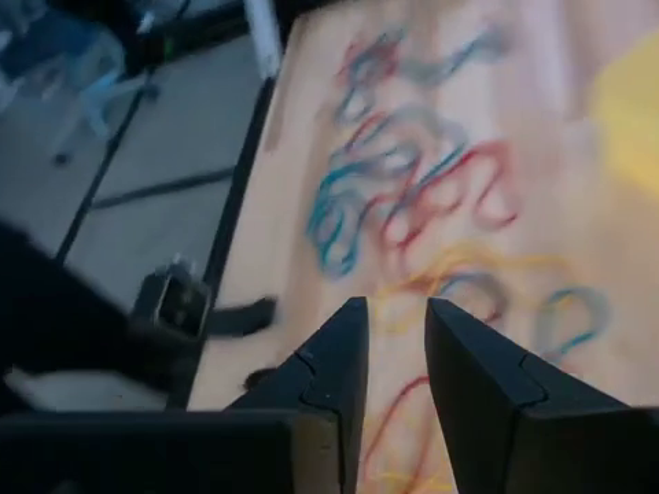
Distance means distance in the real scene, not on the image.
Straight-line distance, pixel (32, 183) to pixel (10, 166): 0.39 m.
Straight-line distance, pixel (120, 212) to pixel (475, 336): 2.23 m.
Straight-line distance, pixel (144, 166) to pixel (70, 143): 0.82 m.
